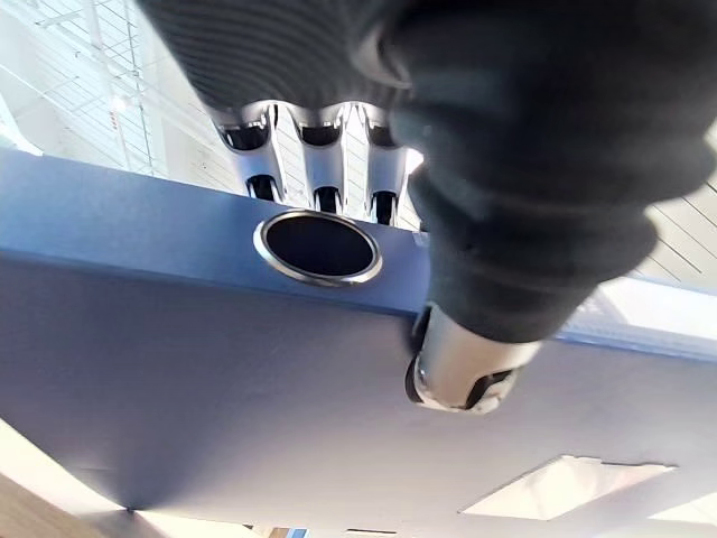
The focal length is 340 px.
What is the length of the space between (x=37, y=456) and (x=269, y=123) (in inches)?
7.35

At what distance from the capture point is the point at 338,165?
0.146m

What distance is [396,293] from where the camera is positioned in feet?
0.372

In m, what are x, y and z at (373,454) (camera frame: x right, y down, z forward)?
(0.002, 0.095, 0.182)

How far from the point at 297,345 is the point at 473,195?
0.083m

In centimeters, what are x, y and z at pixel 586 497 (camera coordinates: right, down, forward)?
(11.5, 11.7, 18.0)

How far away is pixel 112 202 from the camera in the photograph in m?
0.121

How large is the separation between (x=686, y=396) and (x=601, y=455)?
62 mm

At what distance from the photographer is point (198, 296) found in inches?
3.84

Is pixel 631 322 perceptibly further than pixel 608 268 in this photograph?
Yes

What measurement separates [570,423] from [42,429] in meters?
0.253

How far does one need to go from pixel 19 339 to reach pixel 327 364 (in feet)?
0.373

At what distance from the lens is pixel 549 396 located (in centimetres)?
13.7

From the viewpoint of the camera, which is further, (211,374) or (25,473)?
(25,473)

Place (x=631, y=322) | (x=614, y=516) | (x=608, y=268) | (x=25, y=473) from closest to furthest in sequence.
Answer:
1. (x=608, y=268)
2. (x=631, y=322)
3. (x=25, y=473)
4. (x=614, y=516)

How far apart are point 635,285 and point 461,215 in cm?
10.1

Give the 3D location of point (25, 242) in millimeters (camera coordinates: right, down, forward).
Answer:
(-107, -11, 104)

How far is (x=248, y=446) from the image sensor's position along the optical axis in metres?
0.152

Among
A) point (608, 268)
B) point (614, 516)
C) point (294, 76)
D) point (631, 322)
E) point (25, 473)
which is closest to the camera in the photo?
point (608, 268)

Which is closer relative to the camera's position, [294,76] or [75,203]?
[294,76]

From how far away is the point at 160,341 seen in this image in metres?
0.111

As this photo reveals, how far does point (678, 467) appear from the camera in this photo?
0.206 metres

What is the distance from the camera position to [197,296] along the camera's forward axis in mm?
98
